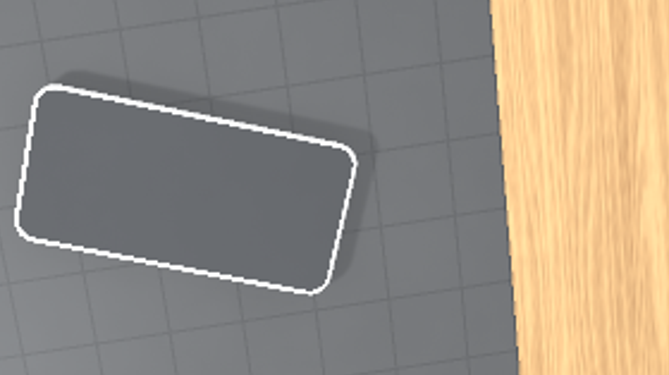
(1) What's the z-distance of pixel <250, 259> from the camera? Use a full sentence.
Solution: The estimated depth of pixel <250, 259> from the camera is 36.4 cm.
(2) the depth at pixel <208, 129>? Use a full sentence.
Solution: Judging by eye, pixel <208, 129> is 35.5 cm from the camera.
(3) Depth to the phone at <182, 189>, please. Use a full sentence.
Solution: The phone at <182, 189> sits 35.5 cm from the camera.
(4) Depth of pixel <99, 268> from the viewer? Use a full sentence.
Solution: The camera depth at pixel <99, 268> is 36.0 cm.
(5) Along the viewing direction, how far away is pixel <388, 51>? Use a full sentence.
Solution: From the lens, pixel <388, 51> is about 37.5 cm away.
